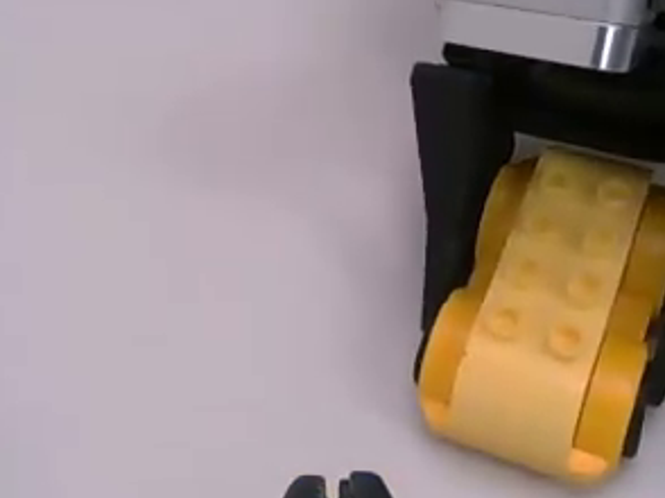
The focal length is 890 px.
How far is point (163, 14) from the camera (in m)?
0.392
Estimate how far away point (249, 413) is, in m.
0.272
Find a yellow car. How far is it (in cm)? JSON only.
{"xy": [546, 308], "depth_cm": 23.1}
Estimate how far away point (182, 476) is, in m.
0.263
